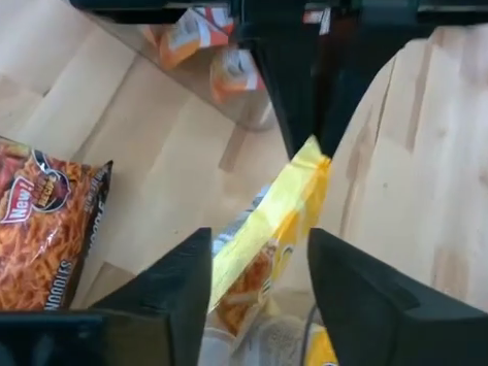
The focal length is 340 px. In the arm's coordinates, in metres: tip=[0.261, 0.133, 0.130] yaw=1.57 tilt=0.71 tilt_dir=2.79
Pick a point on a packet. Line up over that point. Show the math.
Packet: pixel (256, 242)
Spot straight below the gripper: (248, 247)
Gap right in the image ≈ 0.003 m
Gap up in the image ≈ 0.002 m
Image right, in the arm's axes = (cos(yaw), sin(yaw)) = (cos(1.57), sin(1.57)) = (0.001, 1.000)
Image up, in the arm's axes = (-sin(yaw), cos(yaw)) = (-1.000, 0.001)
Move = gap right × image right + gap up × image up = 0.003 × (0.001, 1.000) + 0.002 × (-1.000, 0.001) = (-0.002, 0.003) m
Target = tip + move = (0.261, 0.133) + (-0.002, 0.003) = (0.259, 0.136) m
Distance to move = √((-0.002)² + 0.003²) = 0.004 m
Lined up before the move (within 0.02 m)? 0.004 < 0.02, so yes
